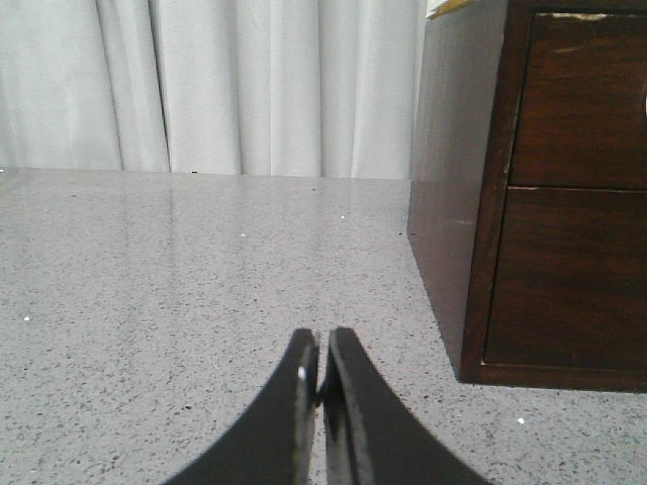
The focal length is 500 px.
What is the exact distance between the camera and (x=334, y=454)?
0.312 feet

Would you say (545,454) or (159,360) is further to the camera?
(159,360)

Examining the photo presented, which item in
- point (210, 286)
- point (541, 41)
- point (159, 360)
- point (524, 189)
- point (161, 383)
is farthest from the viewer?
point (210, 286)

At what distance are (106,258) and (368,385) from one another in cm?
40.8

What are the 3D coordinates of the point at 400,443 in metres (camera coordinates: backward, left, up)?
(-0.070, -0.011, -0.031)

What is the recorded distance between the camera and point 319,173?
0.746 m

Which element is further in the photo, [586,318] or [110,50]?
[110,50]

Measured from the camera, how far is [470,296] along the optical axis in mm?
268

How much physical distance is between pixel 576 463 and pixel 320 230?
0.333 m

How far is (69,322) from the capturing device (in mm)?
338

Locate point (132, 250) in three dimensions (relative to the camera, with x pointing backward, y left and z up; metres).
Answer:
(-0.462, 0.176, -0.026)

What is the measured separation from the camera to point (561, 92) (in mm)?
233

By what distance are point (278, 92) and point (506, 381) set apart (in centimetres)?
52.3

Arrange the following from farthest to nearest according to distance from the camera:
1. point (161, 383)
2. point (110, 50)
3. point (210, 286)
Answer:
point (110, 50) > point (210, 286) > point (161, 383)

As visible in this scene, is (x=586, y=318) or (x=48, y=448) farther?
(x=586, y=318)

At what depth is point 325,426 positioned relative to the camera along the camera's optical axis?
0.106 metres

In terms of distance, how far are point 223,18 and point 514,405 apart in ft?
1.958

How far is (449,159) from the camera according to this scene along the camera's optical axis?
32.5cm

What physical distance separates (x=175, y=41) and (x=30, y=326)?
46.8 centimetres

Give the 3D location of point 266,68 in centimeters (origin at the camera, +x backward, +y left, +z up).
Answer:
(-69.7, 8.0, 21.5)

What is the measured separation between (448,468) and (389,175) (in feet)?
2.283

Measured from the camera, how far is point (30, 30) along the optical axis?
69.5cm

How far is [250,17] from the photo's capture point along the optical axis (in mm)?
680
